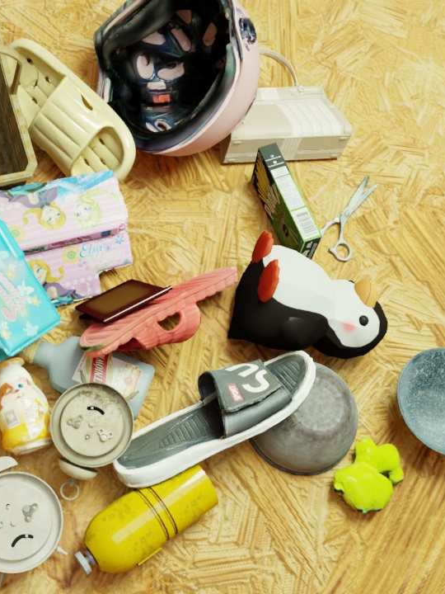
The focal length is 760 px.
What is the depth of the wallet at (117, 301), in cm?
91.7
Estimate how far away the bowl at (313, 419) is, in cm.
91.4
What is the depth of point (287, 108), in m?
1.074
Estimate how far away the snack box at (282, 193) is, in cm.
100.6
